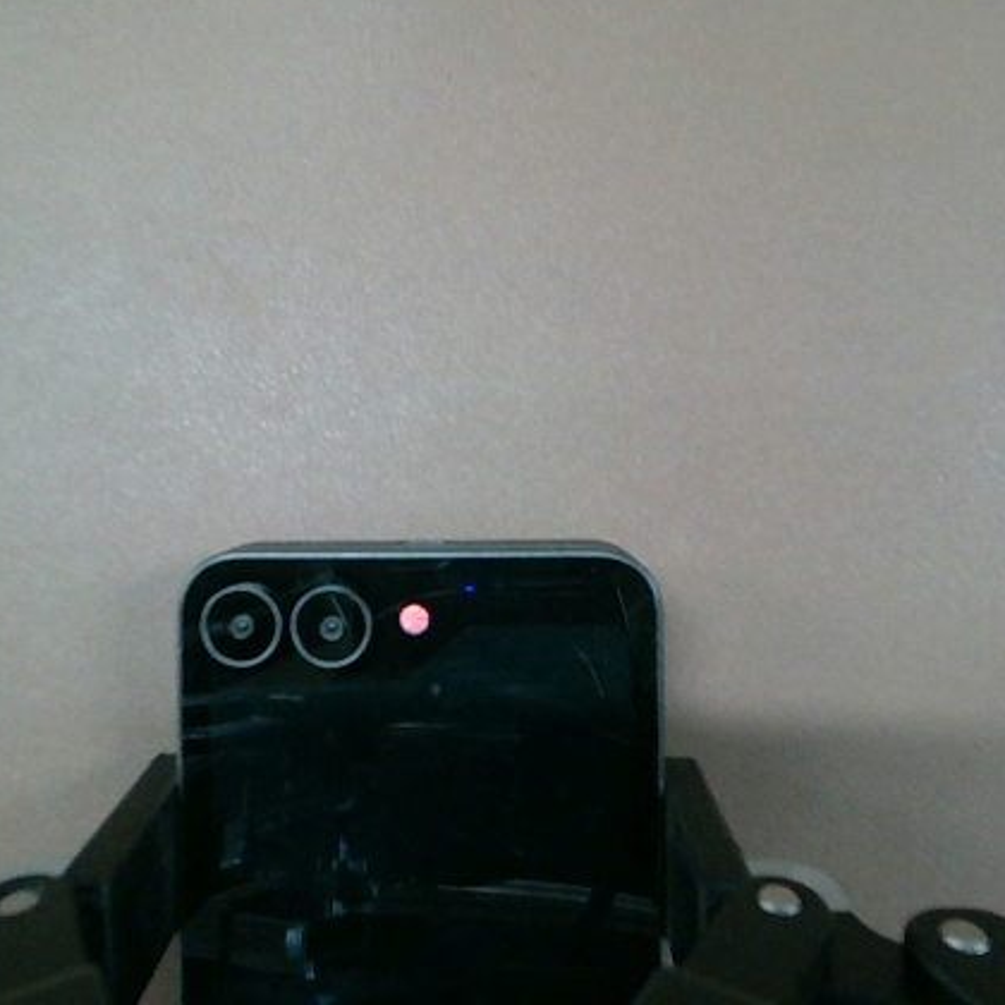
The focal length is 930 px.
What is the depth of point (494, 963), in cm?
13.0
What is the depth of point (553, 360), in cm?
16.5
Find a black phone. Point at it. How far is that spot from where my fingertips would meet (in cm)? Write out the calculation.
Where the fingertips would meet: at (425, 791), depth ≈ 16.4 cm
Black phone: at (419, 740), depth ≈ 13.2 cm
Forward = object depth − fingertip depth = 13.2 − 16.4 = -3.2 cm
Right of the fingertips ≈ 0.1 cm
Down from the fingertips ≈ -2.0 cm
Total distance = √(forward² + right² + down²) = √((-3.2)² + 0.1² + (-2.0)²) = 3.8 cm
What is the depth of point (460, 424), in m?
0.163
